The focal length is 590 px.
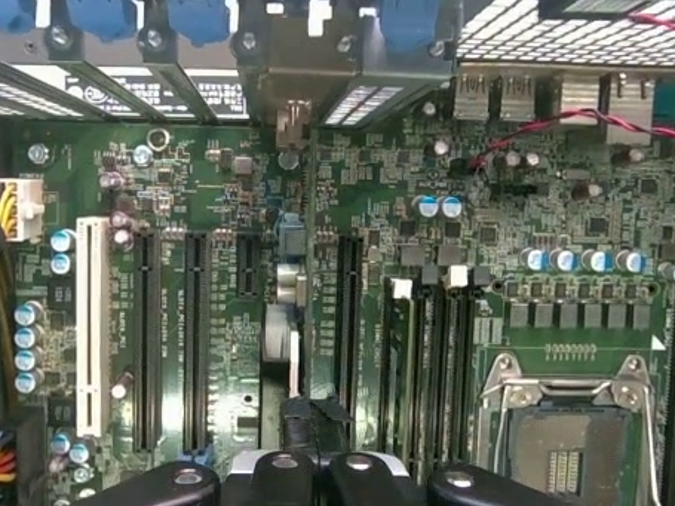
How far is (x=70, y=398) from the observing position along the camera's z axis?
0.229m

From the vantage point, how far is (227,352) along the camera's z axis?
0.784ft

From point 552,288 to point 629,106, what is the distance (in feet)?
0.255

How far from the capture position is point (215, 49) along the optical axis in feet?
0.406

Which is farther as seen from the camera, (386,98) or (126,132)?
(126,132)

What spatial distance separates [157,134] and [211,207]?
0.036m

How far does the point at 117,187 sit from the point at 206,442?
111 mm

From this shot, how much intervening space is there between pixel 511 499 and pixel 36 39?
0.129 m

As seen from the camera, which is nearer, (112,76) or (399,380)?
(112,76)

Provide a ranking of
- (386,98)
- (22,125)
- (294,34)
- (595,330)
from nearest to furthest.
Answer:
1. (294,34)
2. (386,98)
3. (22,125)
4. (595,330)

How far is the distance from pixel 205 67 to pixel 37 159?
12.7 cm

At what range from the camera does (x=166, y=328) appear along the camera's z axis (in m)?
0.234

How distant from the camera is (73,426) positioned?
231 millimetres

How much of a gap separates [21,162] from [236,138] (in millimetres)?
87

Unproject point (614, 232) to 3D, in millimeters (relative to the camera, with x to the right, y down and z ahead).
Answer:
(115, -9, 253)

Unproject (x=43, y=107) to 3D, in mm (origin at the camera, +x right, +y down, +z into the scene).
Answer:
(-101, -50, 191)

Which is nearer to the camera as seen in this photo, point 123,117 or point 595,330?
point 123,117

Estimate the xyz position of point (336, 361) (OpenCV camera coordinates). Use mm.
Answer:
(-1, 44, 243)

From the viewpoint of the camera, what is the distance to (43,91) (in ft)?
0.525

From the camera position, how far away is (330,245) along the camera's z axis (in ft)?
0.785

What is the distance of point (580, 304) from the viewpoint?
0.251m

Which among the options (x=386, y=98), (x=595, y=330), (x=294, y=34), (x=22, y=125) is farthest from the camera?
(x=595, y=330)

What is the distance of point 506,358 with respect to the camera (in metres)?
0.252
